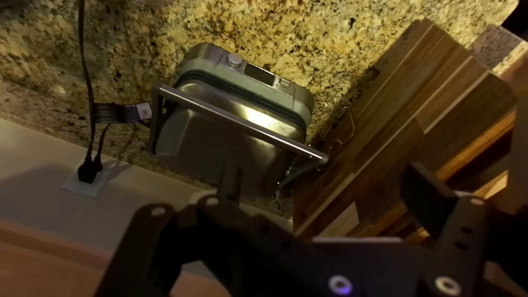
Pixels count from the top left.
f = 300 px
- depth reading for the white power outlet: 64.0 centimetres
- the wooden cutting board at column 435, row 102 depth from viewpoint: 44.8 centimetres
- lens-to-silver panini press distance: 51.8 centimetres
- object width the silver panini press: 32.4 centimetres
